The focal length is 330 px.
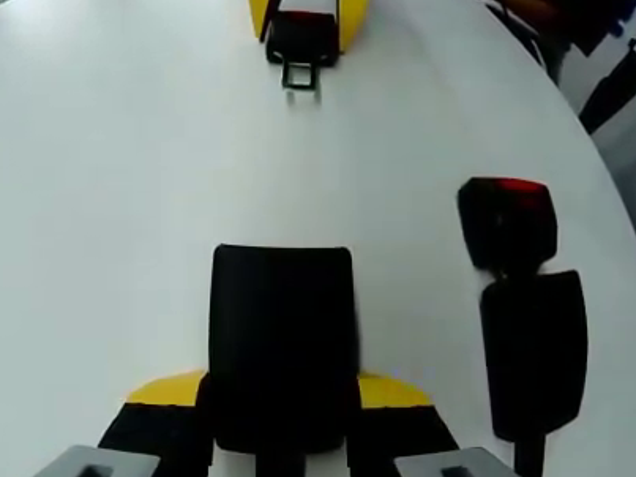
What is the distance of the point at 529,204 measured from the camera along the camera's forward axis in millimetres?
141

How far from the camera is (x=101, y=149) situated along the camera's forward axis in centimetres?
16.5

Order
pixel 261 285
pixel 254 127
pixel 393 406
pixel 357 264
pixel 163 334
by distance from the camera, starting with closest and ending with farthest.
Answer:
pixel 393 406 < pixel 261 285 < pixel 163 334 < pixel 357 264 < pixel 254 127

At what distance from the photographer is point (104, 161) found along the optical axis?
6.34 inches

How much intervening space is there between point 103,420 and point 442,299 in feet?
0.533

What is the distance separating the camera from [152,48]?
0.212m

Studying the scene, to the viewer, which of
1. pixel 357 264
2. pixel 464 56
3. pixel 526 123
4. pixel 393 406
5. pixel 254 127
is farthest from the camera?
pixel 464 56

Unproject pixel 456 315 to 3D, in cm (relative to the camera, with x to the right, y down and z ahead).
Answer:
(6.6, 3.6, 14.6)

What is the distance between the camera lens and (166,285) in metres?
0.137

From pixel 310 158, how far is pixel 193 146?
0.066 meters

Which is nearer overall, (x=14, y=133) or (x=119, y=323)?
(x=119, y=323)

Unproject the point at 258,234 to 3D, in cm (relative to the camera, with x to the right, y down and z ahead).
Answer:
(-2.8, -0.2, 15.3)

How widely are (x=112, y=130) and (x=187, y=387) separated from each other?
166 mm

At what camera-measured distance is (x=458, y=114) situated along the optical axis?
0.206 meters

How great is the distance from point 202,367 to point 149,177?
10.2 cm

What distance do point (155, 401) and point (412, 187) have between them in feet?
0.505

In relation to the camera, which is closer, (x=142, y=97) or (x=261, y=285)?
(x=261, y=285)

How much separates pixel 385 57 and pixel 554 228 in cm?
17.2

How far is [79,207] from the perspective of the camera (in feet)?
0.484

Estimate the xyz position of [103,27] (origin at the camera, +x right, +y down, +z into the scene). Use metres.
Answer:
(-0.205, -0.206, 0.228)

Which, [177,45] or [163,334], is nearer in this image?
[163,334]

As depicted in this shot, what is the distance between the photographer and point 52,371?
0.110m

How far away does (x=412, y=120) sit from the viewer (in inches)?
7.73
